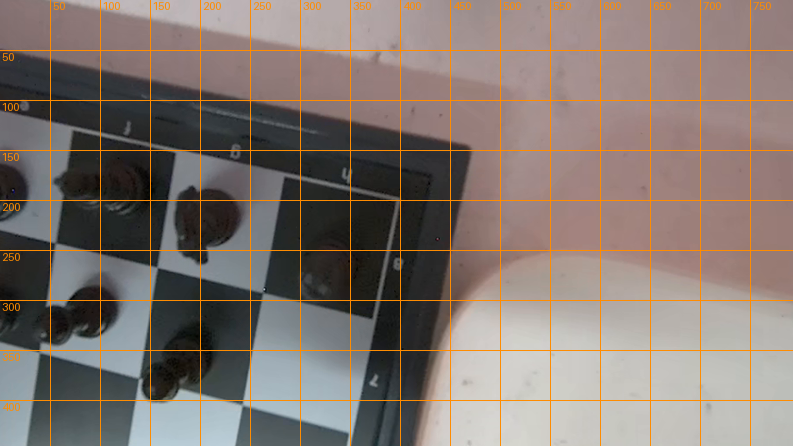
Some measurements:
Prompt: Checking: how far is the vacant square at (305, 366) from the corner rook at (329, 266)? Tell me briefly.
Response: About 2.5 centimeters.

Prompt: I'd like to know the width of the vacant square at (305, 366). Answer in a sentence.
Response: My estimate is 2.8 centimeters.

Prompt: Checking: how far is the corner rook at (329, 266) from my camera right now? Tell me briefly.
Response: Somewhere near 13.6 centimeters.

